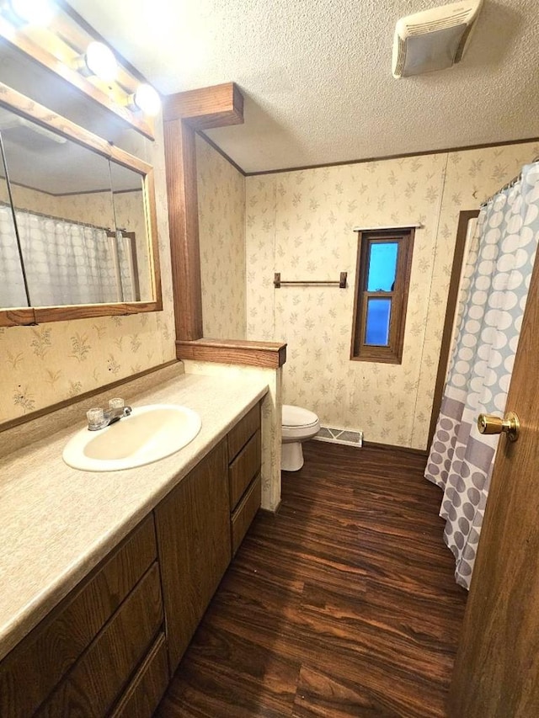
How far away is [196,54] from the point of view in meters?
1.19

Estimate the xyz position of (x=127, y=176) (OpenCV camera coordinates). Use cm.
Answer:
(-56, -73, 118)

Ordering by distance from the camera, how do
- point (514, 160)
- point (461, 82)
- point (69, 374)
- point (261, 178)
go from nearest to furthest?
point (69, 374) < point (461, 82) < point (514, 160) < point (261, 178)

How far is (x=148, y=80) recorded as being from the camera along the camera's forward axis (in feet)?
4.37

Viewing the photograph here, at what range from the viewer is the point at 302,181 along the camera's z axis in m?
2.25

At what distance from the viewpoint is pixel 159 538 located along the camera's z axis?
799mm

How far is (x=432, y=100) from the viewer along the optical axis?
145 centimetres

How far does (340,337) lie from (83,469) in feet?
6.53

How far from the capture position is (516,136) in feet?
5.83

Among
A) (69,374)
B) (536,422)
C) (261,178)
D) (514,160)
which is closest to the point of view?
(536,422)

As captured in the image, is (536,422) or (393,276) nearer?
(536,422)

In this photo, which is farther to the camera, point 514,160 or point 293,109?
point 514,160

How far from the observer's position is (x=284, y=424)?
193 cm

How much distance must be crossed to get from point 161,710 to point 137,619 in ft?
1.72

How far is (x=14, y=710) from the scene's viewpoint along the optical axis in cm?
48

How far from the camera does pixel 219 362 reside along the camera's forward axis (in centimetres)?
159

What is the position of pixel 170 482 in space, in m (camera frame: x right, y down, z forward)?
(-0.26, 0.33, 0.79)

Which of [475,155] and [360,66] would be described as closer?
[360,66]

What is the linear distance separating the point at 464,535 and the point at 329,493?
73 cm

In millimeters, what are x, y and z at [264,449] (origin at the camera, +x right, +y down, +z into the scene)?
(-30, 492, 1618)

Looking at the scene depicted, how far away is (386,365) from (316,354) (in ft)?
1.85

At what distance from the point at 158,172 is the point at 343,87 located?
3.12ft

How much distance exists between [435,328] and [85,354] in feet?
7.20
